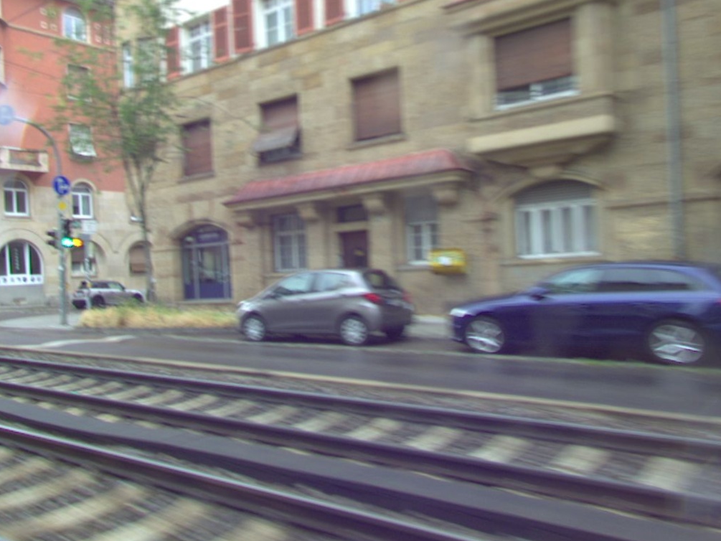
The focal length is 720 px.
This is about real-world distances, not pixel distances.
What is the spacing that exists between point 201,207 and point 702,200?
14.0 metres

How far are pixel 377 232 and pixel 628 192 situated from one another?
6.00 metres

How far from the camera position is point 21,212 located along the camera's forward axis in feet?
132

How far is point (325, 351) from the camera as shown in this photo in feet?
44.8

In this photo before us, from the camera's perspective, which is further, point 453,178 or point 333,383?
point 453,178

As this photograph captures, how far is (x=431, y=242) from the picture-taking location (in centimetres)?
1856

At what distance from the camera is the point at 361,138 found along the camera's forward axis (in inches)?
755

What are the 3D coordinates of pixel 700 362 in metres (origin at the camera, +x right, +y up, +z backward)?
(4.55, -1.21, -10.33)

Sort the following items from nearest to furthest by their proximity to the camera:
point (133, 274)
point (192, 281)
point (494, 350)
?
point (494, 350)
point (192, 281)
point (133, 274)

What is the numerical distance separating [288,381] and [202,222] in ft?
46.3

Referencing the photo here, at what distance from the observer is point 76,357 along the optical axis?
1219cm

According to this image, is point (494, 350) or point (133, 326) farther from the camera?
point (133, 326)

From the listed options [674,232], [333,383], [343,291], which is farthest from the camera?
[674,232]

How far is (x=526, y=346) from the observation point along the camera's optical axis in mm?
11669

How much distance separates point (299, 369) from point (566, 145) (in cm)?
800

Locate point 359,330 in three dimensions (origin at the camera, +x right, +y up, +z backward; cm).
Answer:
(-6, -111, -1364)

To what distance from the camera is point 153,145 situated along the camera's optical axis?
19044 mm

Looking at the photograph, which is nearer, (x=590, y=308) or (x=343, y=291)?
(x=590, y=308)

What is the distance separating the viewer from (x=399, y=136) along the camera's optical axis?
18.5 metres

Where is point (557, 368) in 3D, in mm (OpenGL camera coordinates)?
(2825, -1389, -10875)

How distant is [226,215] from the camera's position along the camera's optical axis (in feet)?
71.6

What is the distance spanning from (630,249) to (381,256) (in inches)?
232

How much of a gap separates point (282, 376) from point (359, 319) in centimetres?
357
